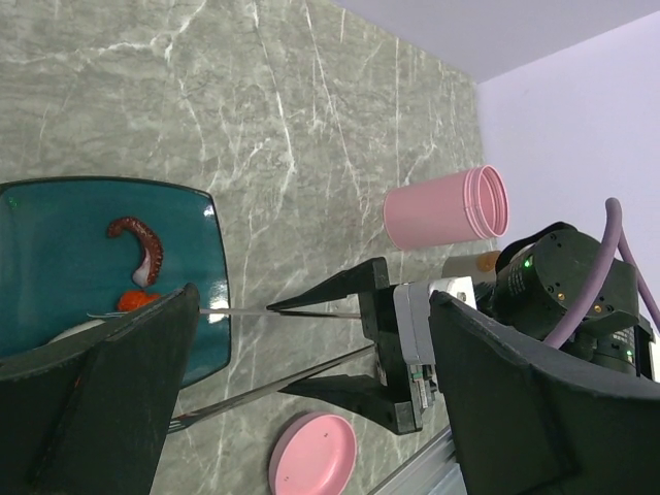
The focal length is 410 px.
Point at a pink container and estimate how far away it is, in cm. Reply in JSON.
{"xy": [461, 206], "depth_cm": 54.6}
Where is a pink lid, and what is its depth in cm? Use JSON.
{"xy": [312, 461], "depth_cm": 46.5}
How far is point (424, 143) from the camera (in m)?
0.76
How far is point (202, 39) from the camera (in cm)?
43.1
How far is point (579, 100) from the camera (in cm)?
87.3
